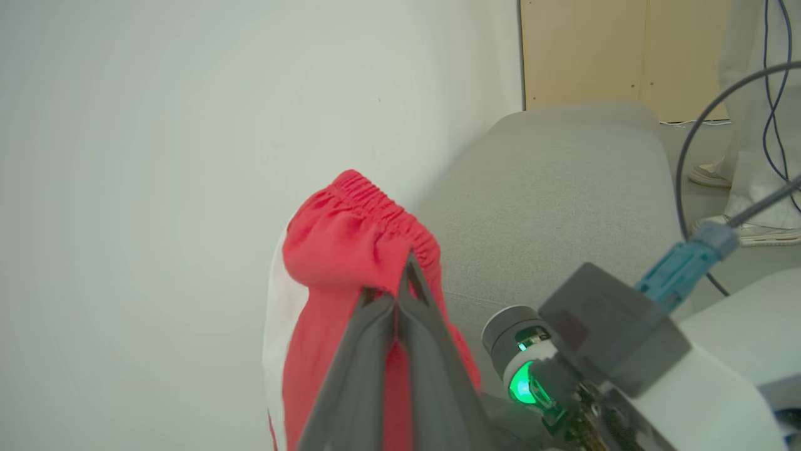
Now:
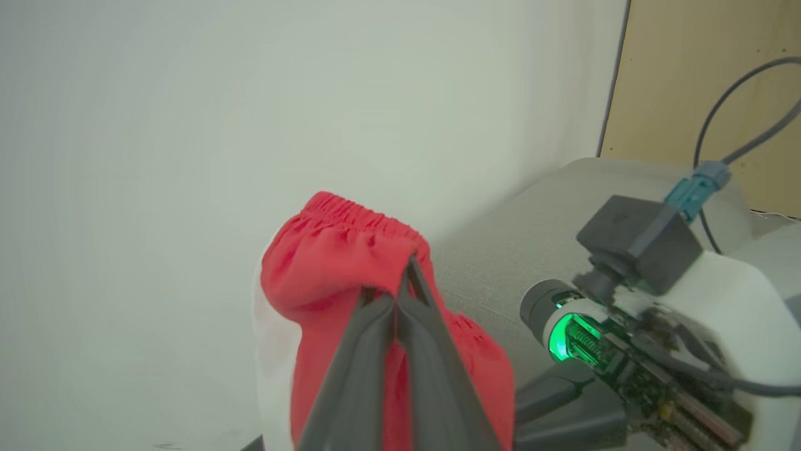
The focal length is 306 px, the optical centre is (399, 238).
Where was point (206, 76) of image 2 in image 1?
[87, 137]
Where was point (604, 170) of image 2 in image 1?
[532, 124]
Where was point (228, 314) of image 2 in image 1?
[188, 362]
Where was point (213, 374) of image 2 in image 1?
[192, 423]
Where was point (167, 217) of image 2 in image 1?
[91, 289]
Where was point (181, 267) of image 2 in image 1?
[122, 332]
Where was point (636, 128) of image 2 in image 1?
[553, 72]
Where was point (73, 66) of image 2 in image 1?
out of view
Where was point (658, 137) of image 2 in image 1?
[575, 77]
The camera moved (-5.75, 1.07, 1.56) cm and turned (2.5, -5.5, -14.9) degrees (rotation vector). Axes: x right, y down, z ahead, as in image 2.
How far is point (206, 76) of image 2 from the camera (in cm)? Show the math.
In image 1: (87, 137)
Lens distortion: too large to triangulate
Estimated depth ≈ 37.9 cm
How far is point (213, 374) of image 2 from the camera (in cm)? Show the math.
In image 1: (192, 423)
Lens distortion: too large to triangulate
Estimated depth ≈ 49.2 cm
